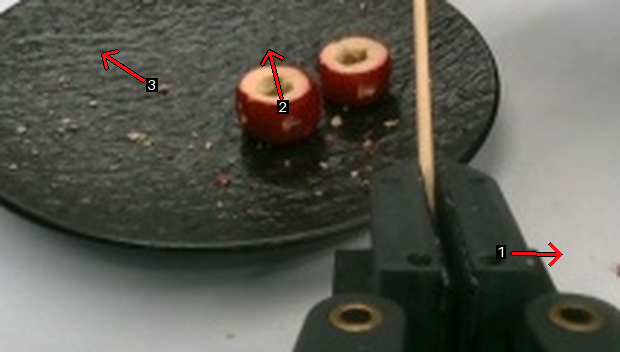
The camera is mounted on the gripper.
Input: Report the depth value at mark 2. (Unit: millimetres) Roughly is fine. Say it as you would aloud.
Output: Two hundred eighty-one millimetres
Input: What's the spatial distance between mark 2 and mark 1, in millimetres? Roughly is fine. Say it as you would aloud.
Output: One hundred fifty millimetres
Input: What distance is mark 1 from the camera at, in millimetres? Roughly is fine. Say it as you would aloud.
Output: Two hundred six millimetres
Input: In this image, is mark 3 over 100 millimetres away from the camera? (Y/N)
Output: Y
